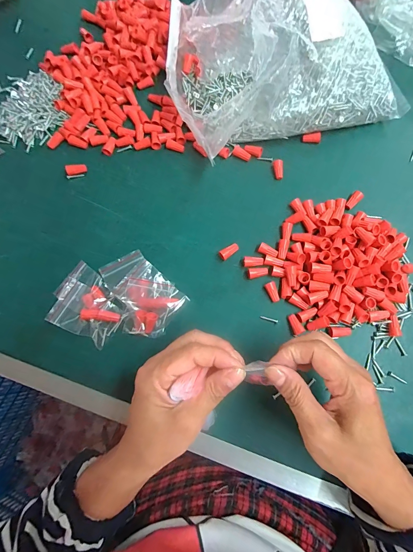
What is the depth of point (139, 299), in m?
0.318
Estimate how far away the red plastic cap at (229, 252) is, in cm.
34.5
